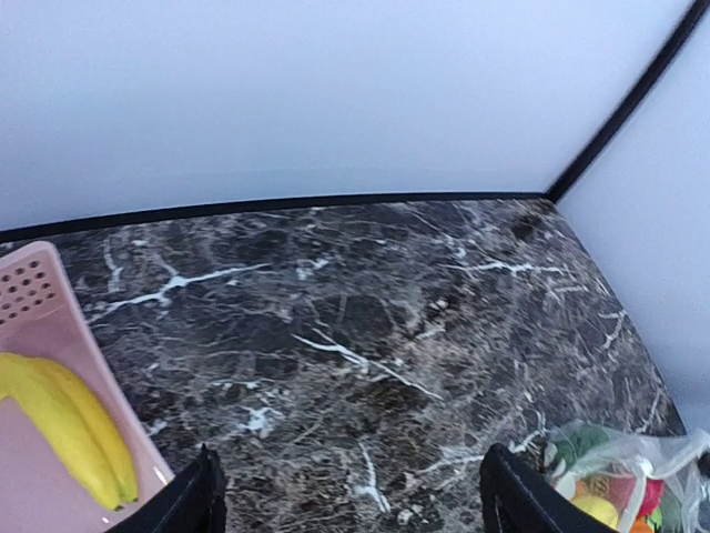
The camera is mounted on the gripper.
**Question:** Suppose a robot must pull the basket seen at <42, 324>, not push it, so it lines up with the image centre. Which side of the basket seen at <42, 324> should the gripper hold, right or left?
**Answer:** Right

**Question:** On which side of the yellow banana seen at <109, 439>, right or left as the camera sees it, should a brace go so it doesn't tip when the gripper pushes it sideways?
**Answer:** Left

